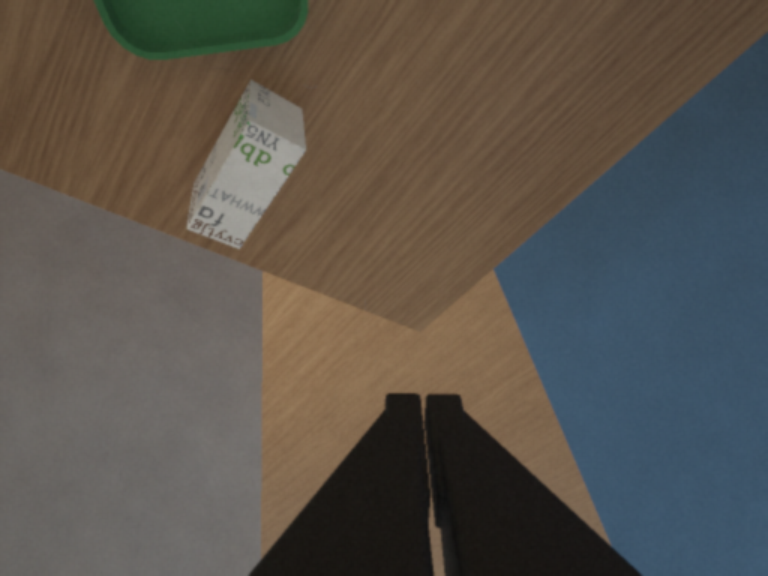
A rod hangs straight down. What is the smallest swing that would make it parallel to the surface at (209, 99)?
90 degrees

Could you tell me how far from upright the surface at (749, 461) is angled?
0 degrees

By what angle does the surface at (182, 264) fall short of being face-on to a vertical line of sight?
90 degrees

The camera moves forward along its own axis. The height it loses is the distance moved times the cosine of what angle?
48 degrees

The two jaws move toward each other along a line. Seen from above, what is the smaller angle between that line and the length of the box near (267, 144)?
54 degrees

